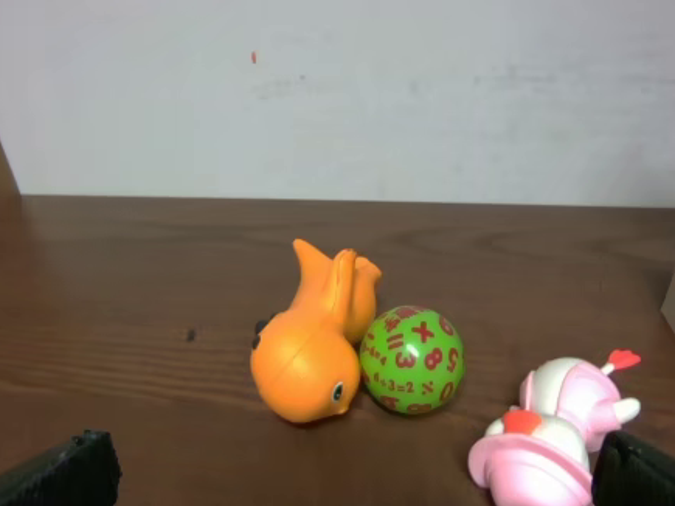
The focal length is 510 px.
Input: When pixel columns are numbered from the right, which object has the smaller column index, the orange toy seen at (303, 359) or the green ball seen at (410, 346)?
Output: the green ball
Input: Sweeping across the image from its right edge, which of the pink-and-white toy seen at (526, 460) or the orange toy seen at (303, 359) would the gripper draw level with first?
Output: the pink-and-white toy
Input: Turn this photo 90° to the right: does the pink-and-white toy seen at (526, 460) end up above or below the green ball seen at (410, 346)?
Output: below
